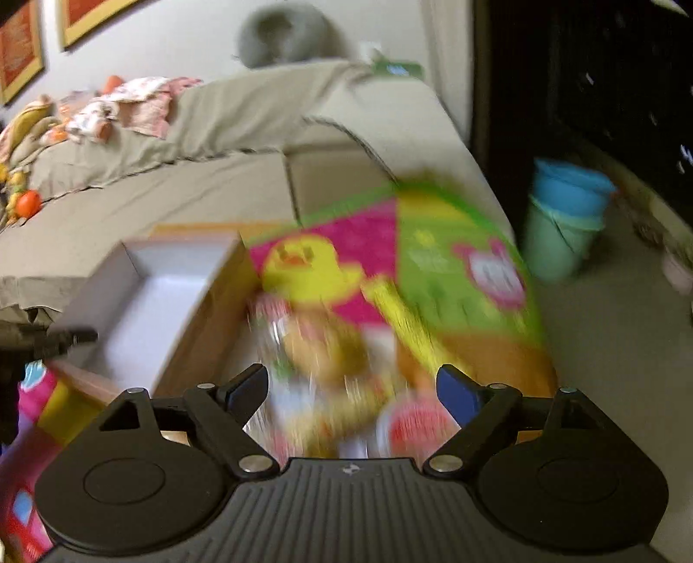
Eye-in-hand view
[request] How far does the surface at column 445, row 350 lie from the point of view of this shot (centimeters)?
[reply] It's roughly 24.8cm from the lens.
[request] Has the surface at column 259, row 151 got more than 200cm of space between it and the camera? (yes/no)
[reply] No.
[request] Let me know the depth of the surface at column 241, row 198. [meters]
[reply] It's 0.669m away.
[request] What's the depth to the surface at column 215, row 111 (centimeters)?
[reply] Maybe 87.0cm.
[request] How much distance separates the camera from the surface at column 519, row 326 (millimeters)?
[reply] Its depth is about 291mm.
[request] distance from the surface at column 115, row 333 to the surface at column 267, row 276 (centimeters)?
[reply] ~20.3cm
